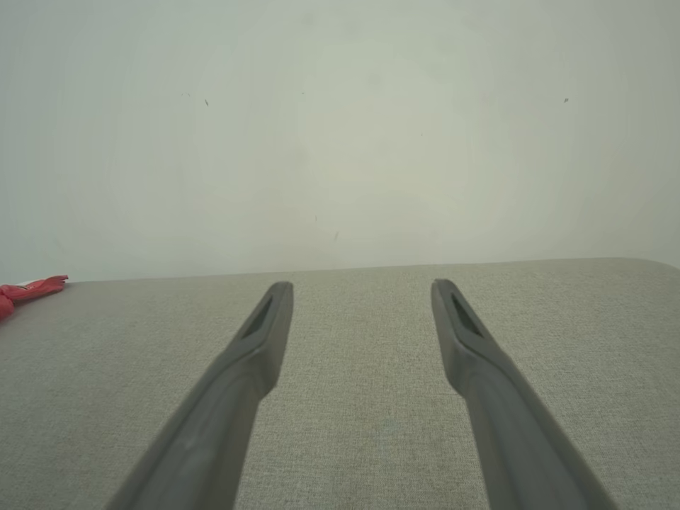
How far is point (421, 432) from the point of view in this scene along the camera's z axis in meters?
0.222

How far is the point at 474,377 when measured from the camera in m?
0.075

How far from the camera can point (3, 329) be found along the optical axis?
446 mm

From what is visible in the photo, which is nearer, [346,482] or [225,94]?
[346,482]

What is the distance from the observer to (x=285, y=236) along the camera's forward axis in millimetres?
666

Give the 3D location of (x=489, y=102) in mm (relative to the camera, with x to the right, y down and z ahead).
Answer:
(232, -236, 530)

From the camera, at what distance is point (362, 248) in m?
0.647

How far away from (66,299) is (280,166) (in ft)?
1.219

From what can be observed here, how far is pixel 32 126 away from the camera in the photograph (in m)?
0.685

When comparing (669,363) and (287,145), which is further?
(287,145)

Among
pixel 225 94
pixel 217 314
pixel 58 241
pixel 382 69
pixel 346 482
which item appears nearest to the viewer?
pixel 346 482

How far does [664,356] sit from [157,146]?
0.761 m

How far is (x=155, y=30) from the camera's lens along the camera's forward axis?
23.21 inches

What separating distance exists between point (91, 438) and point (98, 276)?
2.002 feet

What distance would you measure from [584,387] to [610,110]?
476 millimetres

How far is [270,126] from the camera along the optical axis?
60.4cm

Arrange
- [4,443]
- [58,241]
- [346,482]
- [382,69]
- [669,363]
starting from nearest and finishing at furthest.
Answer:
[346,482]
[669,363]
[4,443]
[382,69]
[58,241]

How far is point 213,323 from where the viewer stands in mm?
383

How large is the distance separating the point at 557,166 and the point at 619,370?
1.316ft

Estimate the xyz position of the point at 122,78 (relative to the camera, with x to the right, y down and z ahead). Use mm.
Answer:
(-359, -293, 624)

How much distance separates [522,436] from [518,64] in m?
0.595

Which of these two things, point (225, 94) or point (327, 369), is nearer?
point (327, 369)

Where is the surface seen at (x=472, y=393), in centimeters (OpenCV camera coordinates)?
(3.1, 3.2, 7.5)
